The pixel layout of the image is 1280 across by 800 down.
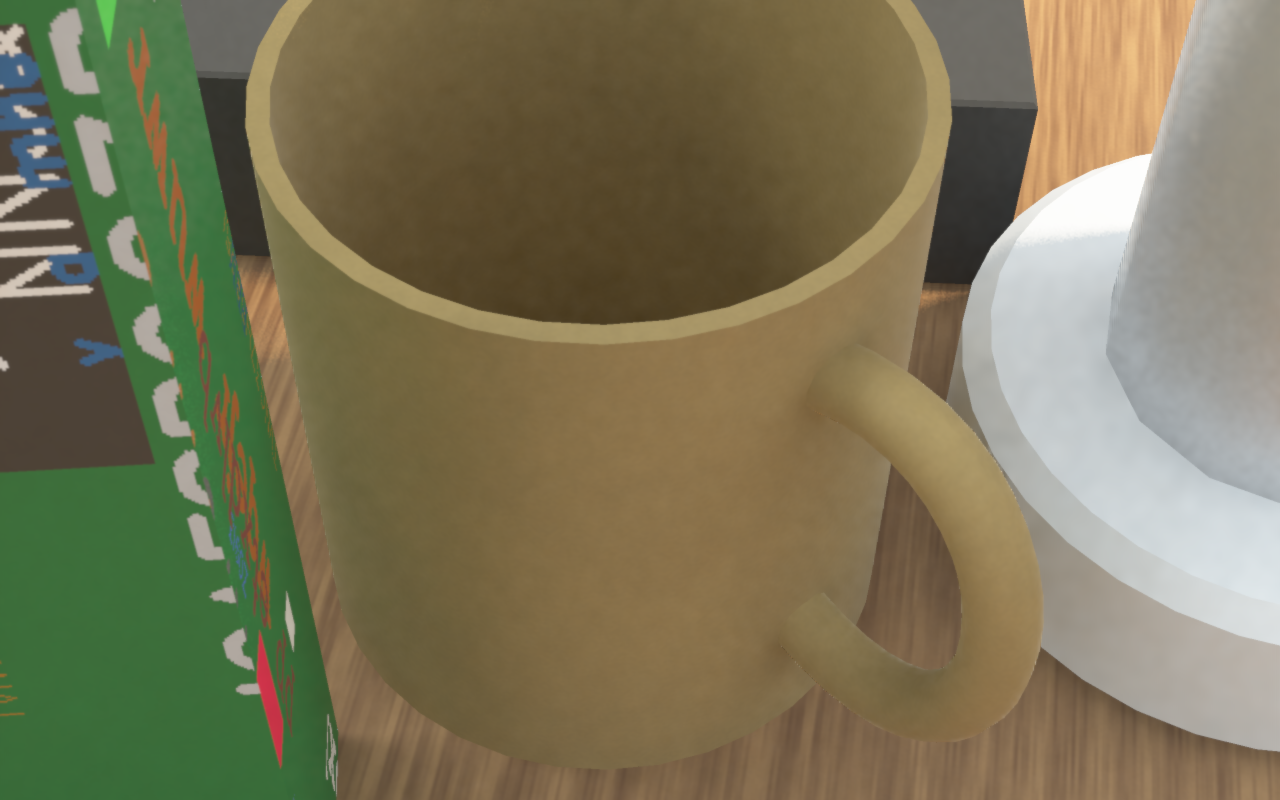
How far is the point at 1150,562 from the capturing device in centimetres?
27.4

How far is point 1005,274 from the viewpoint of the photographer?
0.31 m

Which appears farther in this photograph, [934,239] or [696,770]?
[934,239]

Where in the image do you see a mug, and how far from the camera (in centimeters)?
(637, 456), 23.3 centimeters

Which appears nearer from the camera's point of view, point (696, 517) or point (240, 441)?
point (240, 441)

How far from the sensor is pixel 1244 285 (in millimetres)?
258

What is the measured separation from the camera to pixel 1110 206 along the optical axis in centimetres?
32.0

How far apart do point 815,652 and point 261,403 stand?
9.1 cm

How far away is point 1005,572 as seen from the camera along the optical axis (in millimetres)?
227

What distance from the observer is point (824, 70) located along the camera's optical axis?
0.28 meters

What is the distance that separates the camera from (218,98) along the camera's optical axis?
1.079ft

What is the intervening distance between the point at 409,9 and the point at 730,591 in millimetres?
95

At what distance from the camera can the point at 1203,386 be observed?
0.27m

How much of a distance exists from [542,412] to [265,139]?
5.0 centimetres

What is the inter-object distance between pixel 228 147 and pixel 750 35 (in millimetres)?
104

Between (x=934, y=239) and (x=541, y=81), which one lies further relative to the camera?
(x=934, y=239)

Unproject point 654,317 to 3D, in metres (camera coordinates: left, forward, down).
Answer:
(-0.003, 0.340, -0.015)

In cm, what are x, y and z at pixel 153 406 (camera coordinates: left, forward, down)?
(4.5, 17.6, 0.1)
